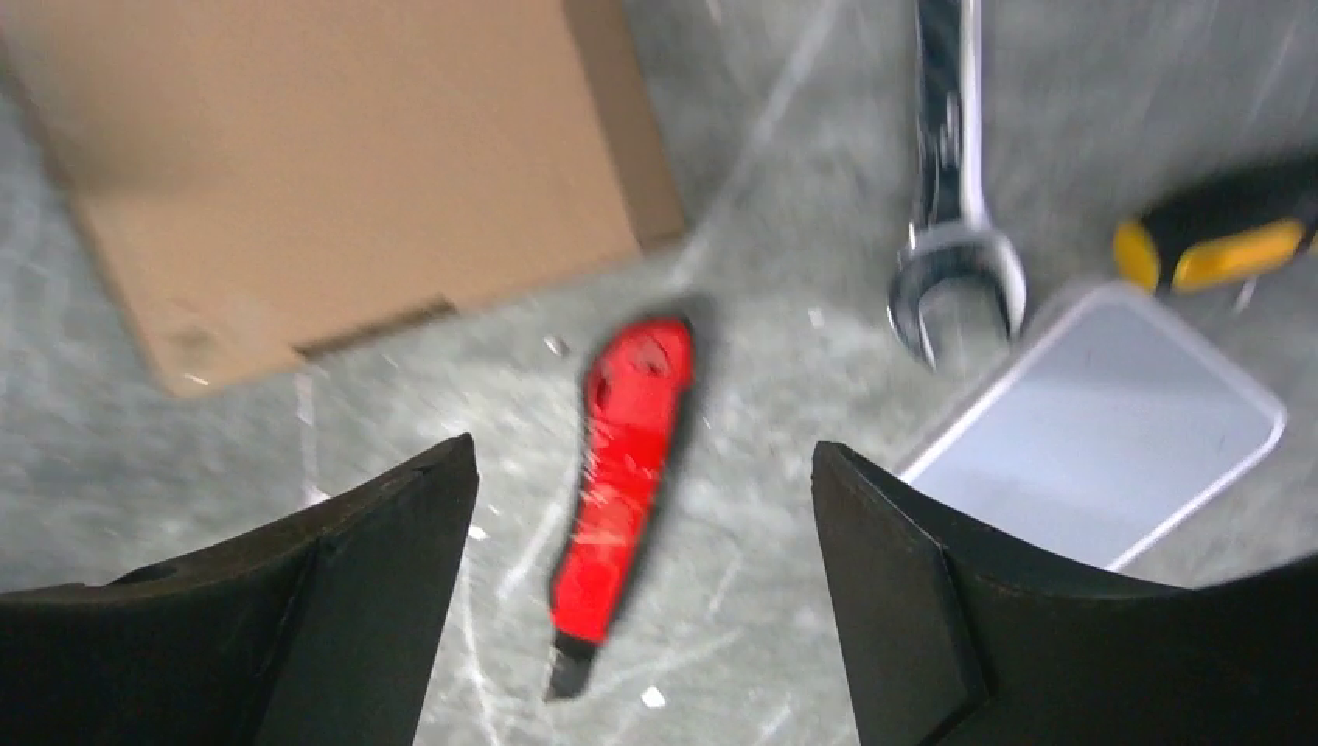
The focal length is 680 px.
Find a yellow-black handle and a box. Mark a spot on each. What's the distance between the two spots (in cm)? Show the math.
Yellow-black handle: pixel (1228, 229), depth ≈ 17.7 cm
Box: pixel (345, 167), depth ≈ 19.2 cm
Difference in the image plane ≈ 24.2 cm
Depth difference = 19.2 - 17.7 = 1.5 cm
Total distance = √(difference in the image plane² + depth difference²) = √(24.2² + 1.5²) = 24.2 cm
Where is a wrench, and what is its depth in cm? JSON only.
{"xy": [958, 247], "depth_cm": 21.3}
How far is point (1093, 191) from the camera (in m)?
0.207
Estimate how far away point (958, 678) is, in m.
0.074
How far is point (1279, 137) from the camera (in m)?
0.193
